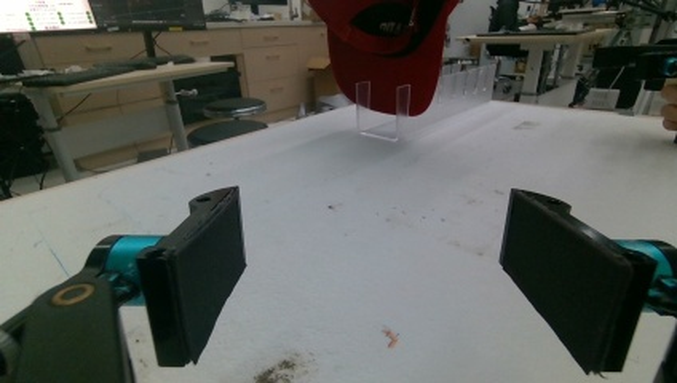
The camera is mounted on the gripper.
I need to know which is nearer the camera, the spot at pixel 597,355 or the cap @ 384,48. The spot at pixel 597,355.
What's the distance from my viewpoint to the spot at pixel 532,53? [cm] 182.1 centimetres.
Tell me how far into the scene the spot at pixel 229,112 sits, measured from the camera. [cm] 170.1 centimetres.
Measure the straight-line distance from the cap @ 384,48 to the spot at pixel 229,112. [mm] 1440 millimetres.
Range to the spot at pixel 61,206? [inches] 12.2 inches.
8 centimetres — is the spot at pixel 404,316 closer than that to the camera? Nope.
